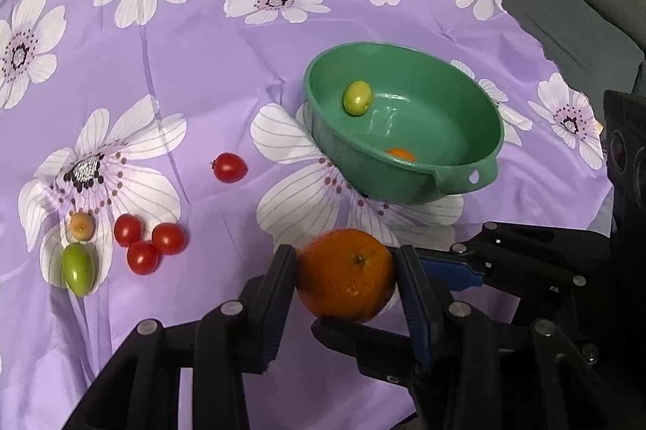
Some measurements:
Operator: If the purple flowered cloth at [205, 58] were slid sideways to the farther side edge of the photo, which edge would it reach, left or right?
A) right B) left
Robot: A
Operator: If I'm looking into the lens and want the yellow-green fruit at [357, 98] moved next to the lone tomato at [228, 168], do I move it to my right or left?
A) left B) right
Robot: B
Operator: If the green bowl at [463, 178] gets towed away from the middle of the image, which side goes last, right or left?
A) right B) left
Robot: B
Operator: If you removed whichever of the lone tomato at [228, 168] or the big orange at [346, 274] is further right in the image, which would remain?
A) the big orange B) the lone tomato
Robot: B
